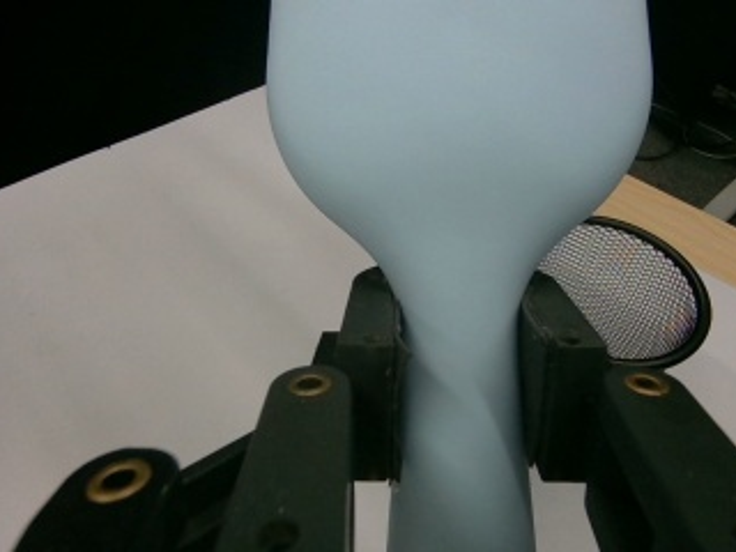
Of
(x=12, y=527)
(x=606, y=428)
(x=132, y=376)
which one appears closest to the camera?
(x=606, y=428)

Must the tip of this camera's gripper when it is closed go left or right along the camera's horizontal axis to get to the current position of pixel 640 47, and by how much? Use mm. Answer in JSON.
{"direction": "right", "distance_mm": 24}

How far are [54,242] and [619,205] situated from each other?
45.8cm

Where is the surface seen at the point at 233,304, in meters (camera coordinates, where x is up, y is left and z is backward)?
(-0.019, 0.090, -0.345)

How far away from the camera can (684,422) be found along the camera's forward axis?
0.059 m

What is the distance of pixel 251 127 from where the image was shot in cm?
48.7

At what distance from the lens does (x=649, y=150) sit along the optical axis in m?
1.491

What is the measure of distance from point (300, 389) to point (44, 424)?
11.40 inches

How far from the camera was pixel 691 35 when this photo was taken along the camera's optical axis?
1317 millimetres

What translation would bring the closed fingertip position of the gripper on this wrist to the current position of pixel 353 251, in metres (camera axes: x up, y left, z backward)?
(0.024, 0.028, -0.263)

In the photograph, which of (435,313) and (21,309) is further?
(21,309)

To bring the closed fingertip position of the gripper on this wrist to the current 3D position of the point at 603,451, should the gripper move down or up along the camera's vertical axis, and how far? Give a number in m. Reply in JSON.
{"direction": "down", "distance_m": 0.019}

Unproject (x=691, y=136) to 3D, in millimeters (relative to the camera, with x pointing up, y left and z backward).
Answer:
(451, -1046, -1530)

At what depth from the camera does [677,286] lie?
224 millimetres

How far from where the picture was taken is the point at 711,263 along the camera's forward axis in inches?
14.86

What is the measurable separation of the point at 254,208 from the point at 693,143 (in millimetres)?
1619

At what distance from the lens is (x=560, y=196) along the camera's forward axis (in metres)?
0.074

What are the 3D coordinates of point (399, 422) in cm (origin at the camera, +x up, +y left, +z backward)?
(-2.3, -0.5, -7.8)

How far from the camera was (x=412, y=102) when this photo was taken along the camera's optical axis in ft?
0.227

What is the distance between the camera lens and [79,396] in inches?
11.94

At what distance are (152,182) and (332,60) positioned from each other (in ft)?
1.339

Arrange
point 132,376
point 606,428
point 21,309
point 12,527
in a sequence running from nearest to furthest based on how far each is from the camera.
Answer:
point 606,428 < point 12,527 < point 132,376 < point 21,309

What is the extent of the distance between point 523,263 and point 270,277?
29.6 centimetres

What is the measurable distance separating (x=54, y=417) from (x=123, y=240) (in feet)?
0.468

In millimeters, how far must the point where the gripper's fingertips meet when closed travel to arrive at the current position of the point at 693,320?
157

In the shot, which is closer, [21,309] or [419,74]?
[419,74]
